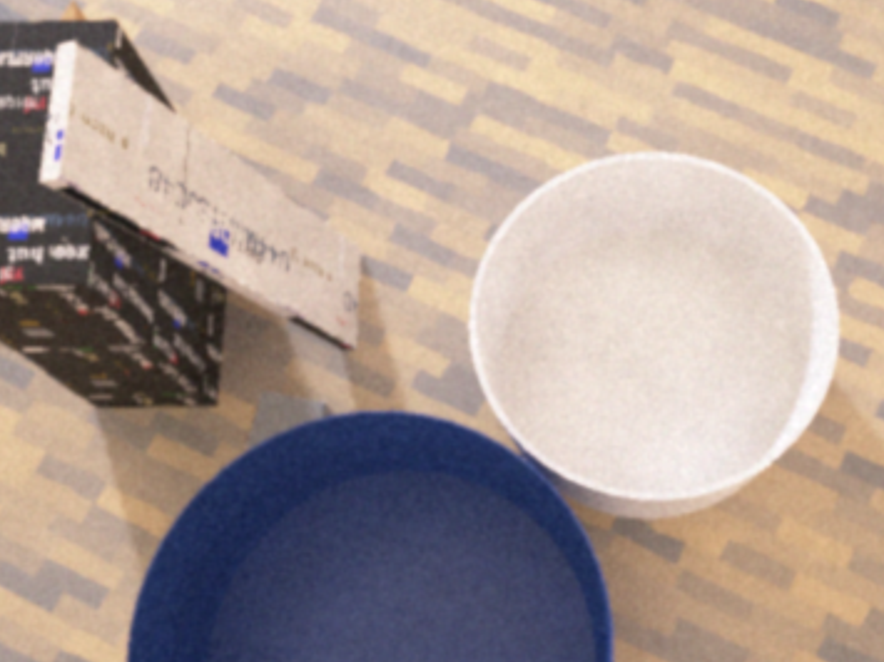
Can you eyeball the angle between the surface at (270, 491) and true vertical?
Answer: ~5°
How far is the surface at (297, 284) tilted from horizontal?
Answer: ~70°
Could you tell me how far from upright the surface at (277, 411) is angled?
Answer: ~90°
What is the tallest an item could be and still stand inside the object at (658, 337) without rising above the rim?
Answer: ~2.8 inches
